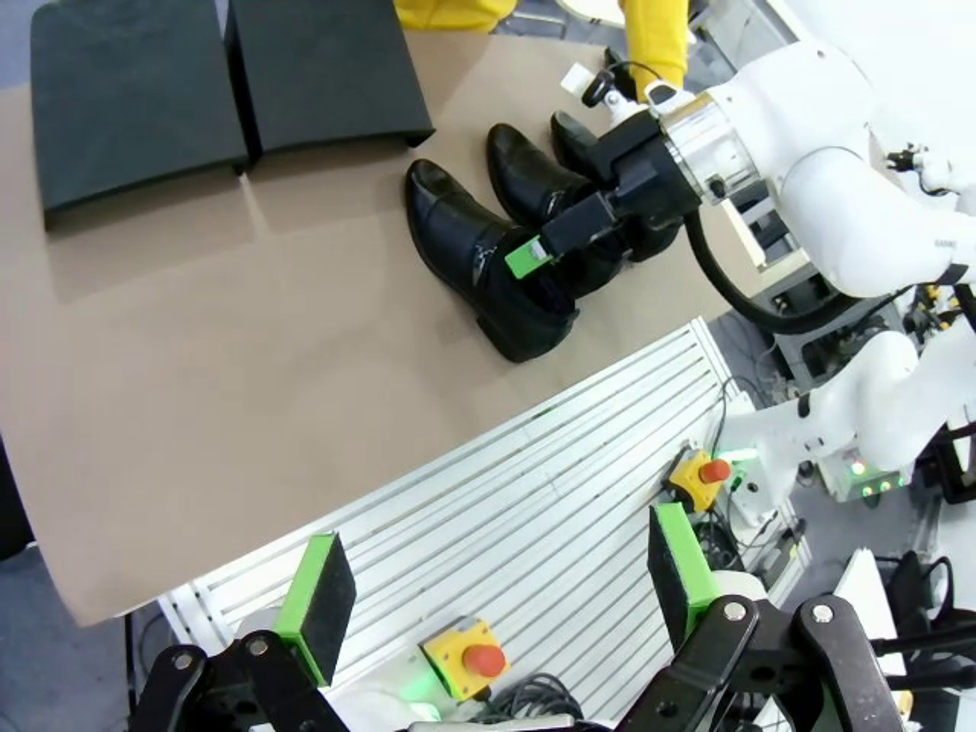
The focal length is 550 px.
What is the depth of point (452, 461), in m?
0.716
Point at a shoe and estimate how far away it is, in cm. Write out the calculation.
Pixel: (526, 316)
Edge pixels: (449, 285), (519, 225)
Size in pixels = √((519 - 449)² + (285 - 225)²) = 92 px
Actual size ≈ 10.1 cm
Depth = focal length × actual size / size in pixels = 550 × 10.1 / 92 = 60.4 cm
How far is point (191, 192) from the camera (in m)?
0.501
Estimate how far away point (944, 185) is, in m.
1.670
